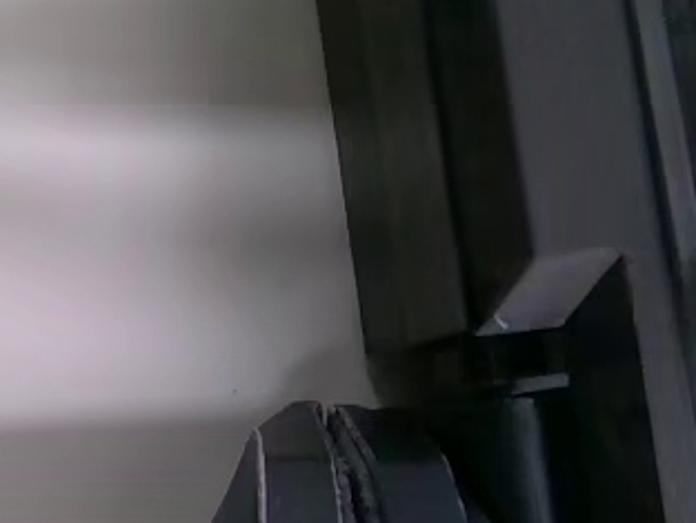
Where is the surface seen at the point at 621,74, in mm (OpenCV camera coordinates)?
(23, -16, 81)

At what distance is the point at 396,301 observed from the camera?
0.297 ft

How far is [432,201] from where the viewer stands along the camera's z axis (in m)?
0.080

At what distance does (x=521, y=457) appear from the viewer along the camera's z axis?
0.079 metres

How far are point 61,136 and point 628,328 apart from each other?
6.8 centimetres

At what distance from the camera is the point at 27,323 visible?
3.95 inches

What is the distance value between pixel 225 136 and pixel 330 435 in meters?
0.044

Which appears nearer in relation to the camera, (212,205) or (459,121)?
(459,121)

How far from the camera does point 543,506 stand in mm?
79

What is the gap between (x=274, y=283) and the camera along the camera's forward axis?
0.112 metres

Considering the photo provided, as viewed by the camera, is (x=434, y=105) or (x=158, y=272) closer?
(x=434, y=105)

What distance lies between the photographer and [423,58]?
0.260 feet

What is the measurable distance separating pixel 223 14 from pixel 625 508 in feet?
0.251

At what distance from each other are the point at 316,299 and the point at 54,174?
0.036m

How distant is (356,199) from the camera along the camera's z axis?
10.4 centimetres

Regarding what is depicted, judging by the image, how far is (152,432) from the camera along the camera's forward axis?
103 millimetres

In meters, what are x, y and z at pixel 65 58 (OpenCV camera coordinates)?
(-0.035, -0.025, 0.108)

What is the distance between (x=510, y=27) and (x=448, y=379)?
31 millimetres

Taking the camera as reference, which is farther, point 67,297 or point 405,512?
point 67,297

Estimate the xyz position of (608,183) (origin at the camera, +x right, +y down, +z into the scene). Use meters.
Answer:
(0.021, -0.006, 0.078)
